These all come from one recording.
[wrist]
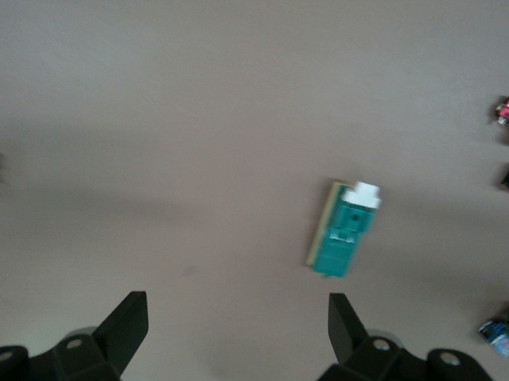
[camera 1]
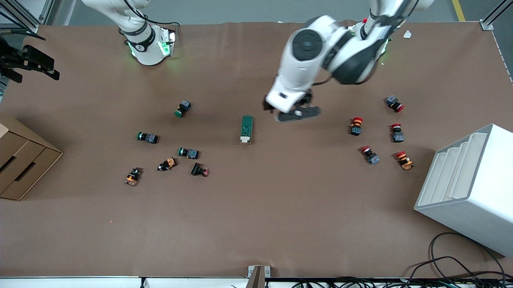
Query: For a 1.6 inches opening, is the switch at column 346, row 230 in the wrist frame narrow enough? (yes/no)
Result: No.
